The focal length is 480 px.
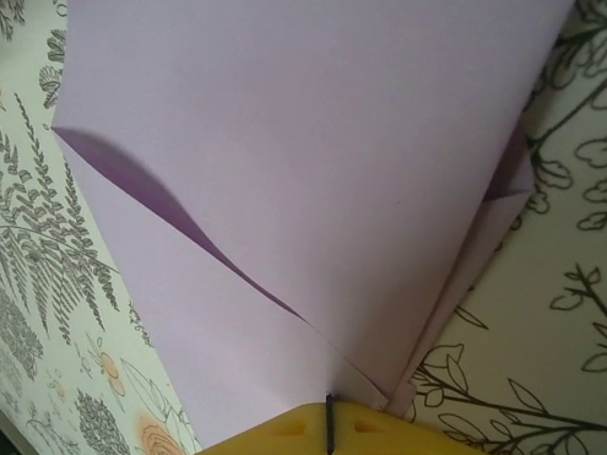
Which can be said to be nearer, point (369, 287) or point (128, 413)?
point (369, 287)

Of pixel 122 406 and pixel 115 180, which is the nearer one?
pixel 115 180

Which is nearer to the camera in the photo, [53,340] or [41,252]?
[41,252]

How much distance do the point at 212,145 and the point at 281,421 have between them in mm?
49

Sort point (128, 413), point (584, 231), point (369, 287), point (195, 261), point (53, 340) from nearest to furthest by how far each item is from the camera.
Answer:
point (584, 231)
point (369, 287)
point (195, 261)
point (128, 413)
point (53, 340)

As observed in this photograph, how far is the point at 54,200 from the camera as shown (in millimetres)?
155

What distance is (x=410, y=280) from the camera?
0.068 metres

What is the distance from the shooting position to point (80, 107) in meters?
0.114

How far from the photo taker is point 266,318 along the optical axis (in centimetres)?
9.1

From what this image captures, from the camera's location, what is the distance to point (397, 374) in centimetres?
7.7

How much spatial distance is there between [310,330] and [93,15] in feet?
0.255

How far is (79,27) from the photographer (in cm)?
10.6

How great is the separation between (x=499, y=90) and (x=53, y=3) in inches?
4.30

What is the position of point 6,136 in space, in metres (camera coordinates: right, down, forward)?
(-0.100, -0.031, 0.166)

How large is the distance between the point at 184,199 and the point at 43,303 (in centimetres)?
14.1

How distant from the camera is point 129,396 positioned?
0.169m

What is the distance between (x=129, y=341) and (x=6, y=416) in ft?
0.972

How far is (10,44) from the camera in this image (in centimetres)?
13.9

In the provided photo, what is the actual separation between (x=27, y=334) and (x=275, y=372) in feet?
0.634

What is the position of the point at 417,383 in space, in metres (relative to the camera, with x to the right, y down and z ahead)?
(0.019, 0.025, 0.076)

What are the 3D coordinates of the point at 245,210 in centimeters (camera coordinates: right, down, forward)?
(-1.0, -0.3, 8.5)

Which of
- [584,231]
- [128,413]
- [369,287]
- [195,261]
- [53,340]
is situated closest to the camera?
[584,231]

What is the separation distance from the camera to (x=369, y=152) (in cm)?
6.5
